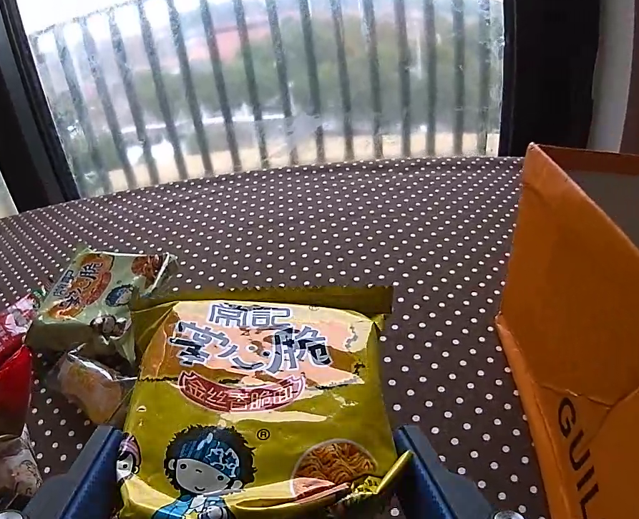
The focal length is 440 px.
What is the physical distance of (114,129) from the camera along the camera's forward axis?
60.7 centimetres

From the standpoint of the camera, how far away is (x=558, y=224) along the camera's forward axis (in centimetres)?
16.7

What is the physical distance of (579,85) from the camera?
52.7 cm

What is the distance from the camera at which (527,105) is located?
1.907 feet

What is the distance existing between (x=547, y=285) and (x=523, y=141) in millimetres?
516

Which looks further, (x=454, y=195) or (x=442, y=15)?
(x=442, y=15)

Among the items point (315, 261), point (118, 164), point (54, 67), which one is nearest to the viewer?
point (315, 261)

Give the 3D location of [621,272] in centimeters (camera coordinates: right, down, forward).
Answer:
(10.0, 0.0, 12.1)

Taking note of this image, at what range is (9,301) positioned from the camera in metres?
0.310

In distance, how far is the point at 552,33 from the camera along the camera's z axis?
504 mm

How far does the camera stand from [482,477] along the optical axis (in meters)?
0.178

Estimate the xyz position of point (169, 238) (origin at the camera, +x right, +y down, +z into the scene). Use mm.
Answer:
(-126, -20, 363)

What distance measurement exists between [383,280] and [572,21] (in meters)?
0.506

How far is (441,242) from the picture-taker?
33.5cm

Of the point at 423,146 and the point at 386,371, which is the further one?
the point at 423,146

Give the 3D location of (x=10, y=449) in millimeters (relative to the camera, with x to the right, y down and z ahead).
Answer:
(-92, 55, 101)

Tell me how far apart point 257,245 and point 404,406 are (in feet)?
0.589

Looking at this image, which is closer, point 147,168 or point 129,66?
point 129,66

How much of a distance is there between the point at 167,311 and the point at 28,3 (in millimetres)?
625

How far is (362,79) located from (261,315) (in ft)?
1.867

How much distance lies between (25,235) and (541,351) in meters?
0.476

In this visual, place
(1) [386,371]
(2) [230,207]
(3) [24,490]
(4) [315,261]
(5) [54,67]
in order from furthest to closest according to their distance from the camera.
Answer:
(5) [54,67] > (2) [230,207] > (4) [315,261] > (1) [386,371] > (3) [24,490]

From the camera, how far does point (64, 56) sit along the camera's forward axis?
52.1 cm
